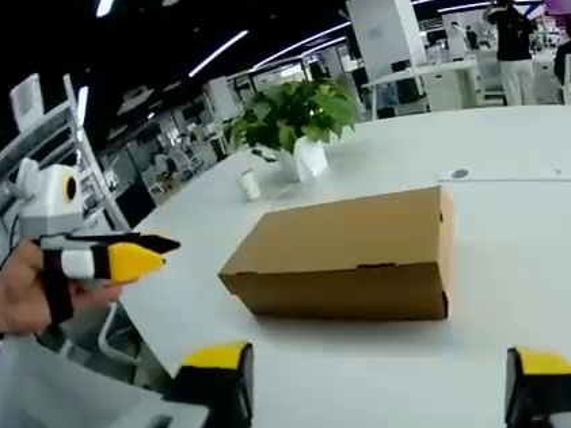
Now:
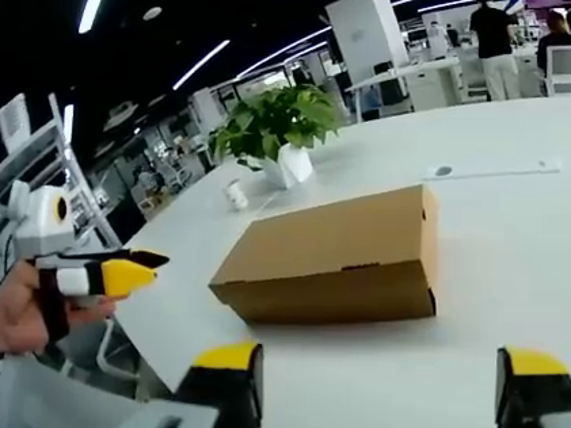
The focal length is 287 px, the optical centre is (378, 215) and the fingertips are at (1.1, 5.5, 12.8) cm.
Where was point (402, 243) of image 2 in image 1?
[419, 244]
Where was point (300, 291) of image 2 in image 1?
[311, 287]
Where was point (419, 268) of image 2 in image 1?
[435, 271]
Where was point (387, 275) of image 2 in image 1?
[401, 276]
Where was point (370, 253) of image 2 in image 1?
[386, 253]
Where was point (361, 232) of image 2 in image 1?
[377, 230]
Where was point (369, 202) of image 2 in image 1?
[385, 201]
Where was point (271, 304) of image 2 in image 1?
[281, 297]
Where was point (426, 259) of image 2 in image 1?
[442, 261]
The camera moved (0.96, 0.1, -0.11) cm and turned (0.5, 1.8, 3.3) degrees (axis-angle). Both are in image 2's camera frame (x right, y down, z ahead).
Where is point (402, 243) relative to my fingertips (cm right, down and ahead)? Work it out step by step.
Match in image 1: (419, 244)
Lens distortion: small
Without the rotation = (419, 244) rotated by (-0.5, -1.8, -3.3) degrees = (412, 244)
Disparity in x = 412 - 402 = 10 px
Pixels from centre = 412 - 378 = 34 px
Depth = (focal length * move right - pixels from centre * move ahead) / disparity = (287 * 0.96 - 34 * (-0.11)) / 10 = (275.52 - (-3.74)) / 10 = 279.26 / 10 = 27.9 cm
Right of the camera = (x - centre x) * depth / focal length = (402 - 378) * 27.9 / 287 = 2.3 cm
Down from the camera = (y - centre y) * depth / focal length = (243 - 215) * 27.9 / 287 = 2.7 cm
From the fingertips = (right, down, depth) - fingertips = (2.3, 2.7, 27.9) - (1.1, 5.5, 12.8) = (1.2, -2.8, 15.1) cm
Would the fingertips close on that exact spot? no
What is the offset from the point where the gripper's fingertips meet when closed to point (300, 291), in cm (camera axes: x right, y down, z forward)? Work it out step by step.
Match in image 1: (311, 287)
Lens distortion: small
Without the rotation = (311, 287) rotated by (-0.5, -1.8, -3.3) degrees = (306, 294)
Disparity in x = 306 - 300 = 6 px, too small to triangulate
Depth by eye: about 31.1 cm
Right of the camera: about -8.9 cm
Down from the camera: about 8.7 cm
From the fingertips = (right, down, depth) - fingertips = (-8.9, 8.7, 31.1) - (1.1, 5.5, 12.8) = (-10.0, 3.2, 18.3) cm
Would the fingertips close on that exact spot? no
